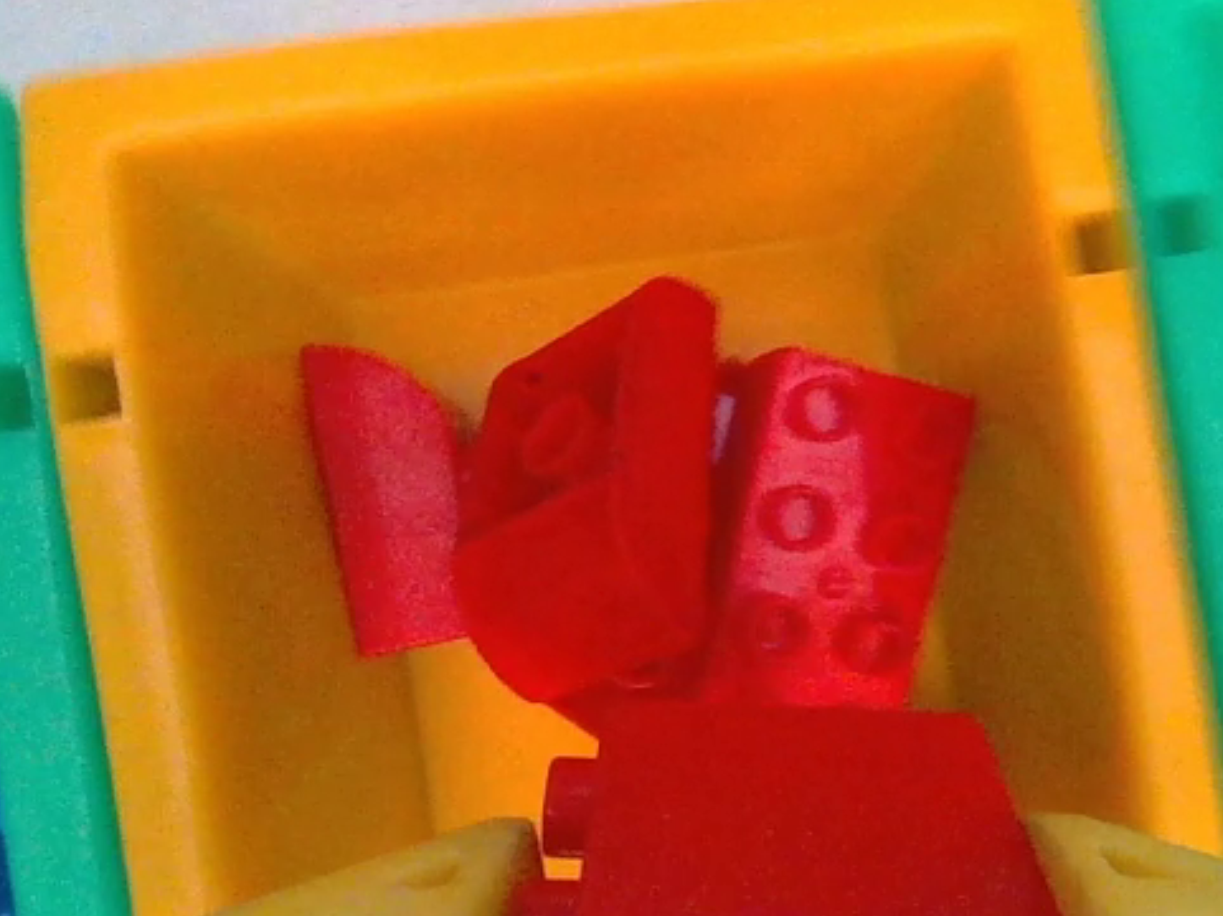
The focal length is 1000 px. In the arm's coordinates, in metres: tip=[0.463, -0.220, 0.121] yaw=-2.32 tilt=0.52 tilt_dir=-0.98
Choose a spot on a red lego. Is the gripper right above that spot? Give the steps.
Red lego: pixel (803, 909)
Where the gripper would land: (779, 869)
Offset right in the picture ≈ -0.001 m
Offset up in the picture ≈ 0.002 m
Picture right, in the arm's axes = (cos(yaw), sin(yaw)) = (cos(-2.32), sin(-2.32)) = (-0.681, -0.732)
Picture up, in the arm's axes = (-sin(yaw), cos(yaw)) = (0.732, -0.681)
Move = offset right × picture right + offset up × picture up = -0.001 × (-0.681, -0.732) + 0.002 × (0.732, -0.681) = (0.002, -0.001) m
Target = tip + move = (0.463, -0.220) + (0.002, -0.001) = (0.465, -0.221) m
Distance to move = √(0.002² + (-0.001)²) = 0.002 m
Lined up (within 0.02 m)? 0.002 < 0.02, so yes
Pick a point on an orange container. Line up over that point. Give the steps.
Orange container: pixel (204, 526)
Where the gripper would land: (779, 869)
Offset right in the picture ≈ -0.062 m
Offset up in the picture ≈ 0.034 m
Picture right, in the arm's axes = (cos(yaw), sin(yaw)) = (cos(-2.32), sin(-2.32)) = (-0.681, -0.732)
Picture up, in the arm's axes = (-sin(yaw), cos(yaw)) = (0.732, -0.681)
Move = offset right × picture right + offset up × picture up = -0.062 × (-0.681, -0.732) + 0.034 × (0.732, -0.681) = (0.067, 0.022) m
Target = tip + move = (0.463, -0.220) + (0.067, 0.022) = (0.530, -0.198) m
Distance to move = √(0.067² + 0.022²) = 0.071 m
Already lined up (within 0.02 m)? 0.071 ≥ 0.02, so no
